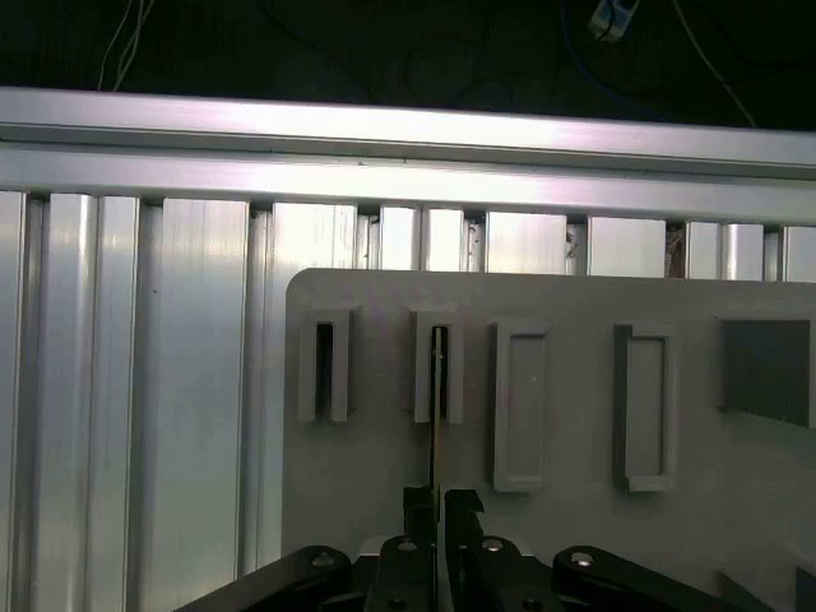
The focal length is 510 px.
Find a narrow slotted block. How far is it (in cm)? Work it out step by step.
Pixel: (519, 341)
Opposite edges: (520, 321), (520, 491)
Apparent size = 491 - 321 = 170 px
Physical size: about 5.8 cm
Distance = focal length * physical size / apparent size = 510 * 5.8 / 170 = 17.4 cm
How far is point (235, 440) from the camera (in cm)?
18.5
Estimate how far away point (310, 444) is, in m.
0.179
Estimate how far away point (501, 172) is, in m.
0.193
